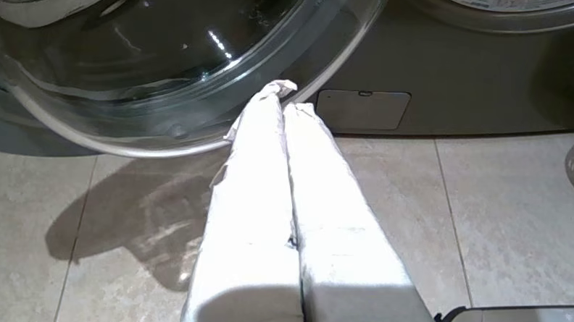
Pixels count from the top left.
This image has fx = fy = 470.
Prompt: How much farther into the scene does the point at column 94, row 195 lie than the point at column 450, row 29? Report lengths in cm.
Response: 12.5 cm

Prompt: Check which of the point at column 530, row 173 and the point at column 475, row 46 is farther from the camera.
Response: the point at column 530, row 173

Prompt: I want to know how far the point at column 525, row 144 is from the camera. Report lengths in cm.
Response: 97.3 cm

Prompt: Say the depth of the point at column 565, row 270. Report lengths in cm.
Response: 83.8 cm

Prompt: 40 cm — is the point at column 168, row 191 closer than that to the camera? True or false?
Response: false

